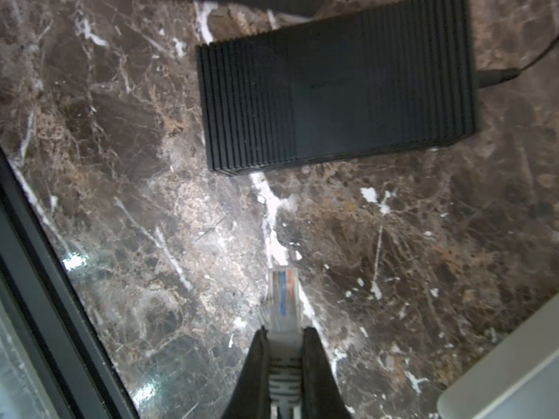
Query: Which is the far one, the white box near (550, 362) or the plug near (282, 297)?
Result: the white box
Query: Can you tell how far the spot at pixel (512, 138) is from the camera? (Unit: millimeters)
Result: approx. 129 millimeters
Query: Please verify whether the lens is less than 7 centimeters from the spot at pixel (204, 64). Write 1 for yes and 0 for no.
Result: 0
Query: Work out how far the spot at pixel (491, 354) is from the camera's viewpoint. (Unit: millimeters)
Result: approx. 135 millimeters
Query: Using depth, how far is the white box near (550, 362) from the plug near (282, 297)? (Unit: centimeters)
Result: approx. 15.2 centimeters
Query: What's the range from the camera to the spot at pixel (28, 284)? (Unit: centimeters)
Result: approx. 18.7 centimeters
